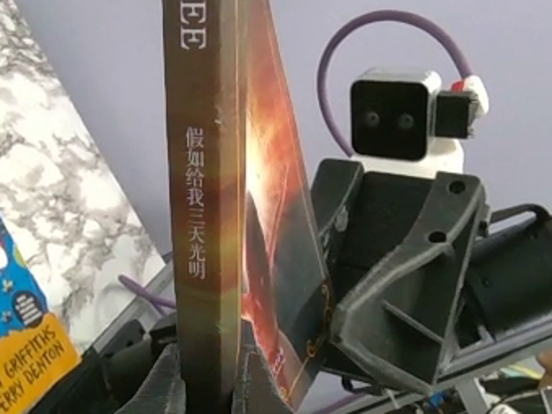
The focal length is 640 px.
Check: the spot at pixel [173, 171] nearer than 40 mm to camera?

No

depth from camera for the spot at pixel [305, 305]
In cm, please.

About 22 cm.

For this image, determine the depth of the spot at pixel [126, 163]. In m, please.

0.84 m from the camera.

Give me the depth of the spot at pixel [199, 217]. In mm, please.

Looks like 101 mm.

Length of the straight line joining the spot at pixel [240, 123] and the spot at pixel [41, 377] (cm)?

Approximately 43 cm.

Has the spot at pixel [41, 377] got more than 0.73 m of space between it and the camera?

No

